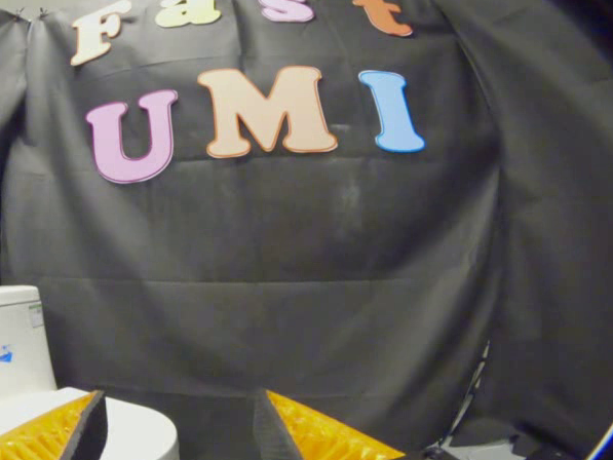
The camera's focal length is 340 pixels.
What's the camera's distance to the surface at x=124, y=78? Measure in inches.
33.1 inches

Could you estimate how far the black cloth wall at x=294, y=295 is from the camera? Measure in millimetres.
843 millimetres

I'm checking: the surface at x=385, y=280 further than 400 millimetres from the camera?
yep

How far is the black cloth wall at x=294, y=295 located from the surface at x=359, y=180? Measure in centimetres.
37.7 centimetres

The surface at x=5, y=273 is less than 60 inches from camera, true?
yep

